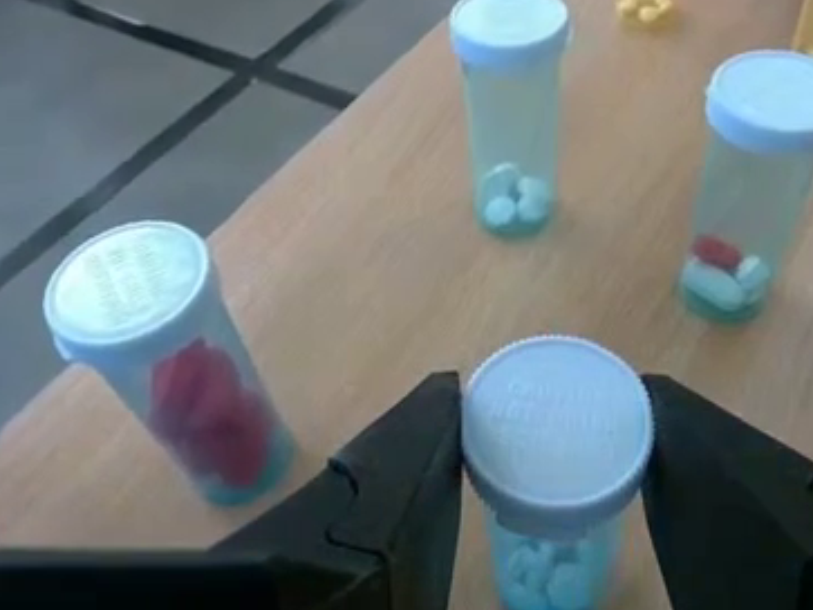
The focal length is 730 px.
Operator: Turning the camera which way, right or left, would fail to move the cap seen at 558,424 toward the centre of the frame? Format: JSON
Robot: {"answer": "left"}
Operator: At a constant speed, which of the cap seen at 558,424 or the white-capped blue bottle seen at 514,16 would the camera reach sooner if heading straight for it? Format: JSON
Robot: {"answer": "the cap"}
